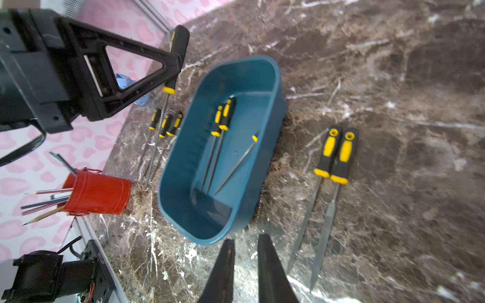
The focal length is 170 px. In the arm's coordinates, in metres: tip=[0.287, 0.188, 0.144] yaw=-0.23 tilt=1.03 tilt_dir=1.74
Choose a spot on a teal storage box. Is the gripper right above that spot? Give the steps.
Teal storage box: pixel (208, 216)
Where the gripper would land: (308, 245)
Error right in the picture: about -0.151 m
Error up in the picture: about 0.036 m
Picture right, in the arm's axes = (cos(yaw), sin(yaw)) = (cos(-0.23), sin(-0.23)) = (0.974, -0.228)
Picture up, in the arm's axes = (-sin(yaw), cos(yaw)) = (0.228, 0.974)
Move = error right * picture right + error up * picture up = -0.151 * (0.974, -0.228) + 0.036 * (0.228, 0.974) = (-0.139, 0.069) m
New position = tip + move = (0.287, 0.188) + (-0.139, 0.069) = (0.148, 0.257) m
Length of the move = sqrt((-0.139)^2 + 0.069^2) = 0.155 m
Lined up (within 0.02 m)? 0.155 >= 0.02, so no
